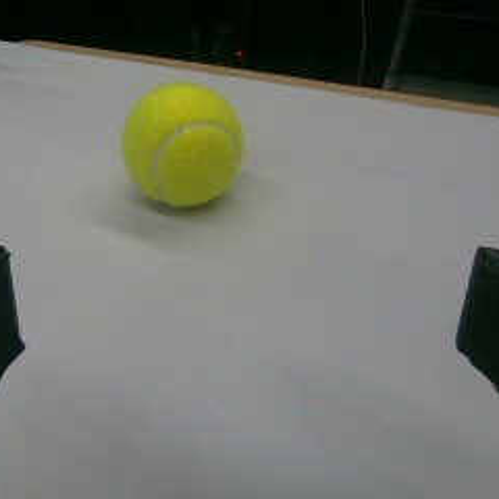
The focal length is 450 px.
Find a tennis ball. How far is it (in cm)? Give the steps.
Location: (181, 129)
Edge pixels: (182, 84), (182, 206)
Size in pixels = 206 − 84 = 122 px
Physical size ≈ 6.3 cm
Depth = focal length × physical size ÷ size in pixels = 450 × 6.3 ÷ 122 = 23.2 cm
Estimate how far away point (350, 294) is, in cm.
20.5
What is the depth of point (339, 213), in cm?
25.9
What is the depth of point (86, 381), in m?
0.166
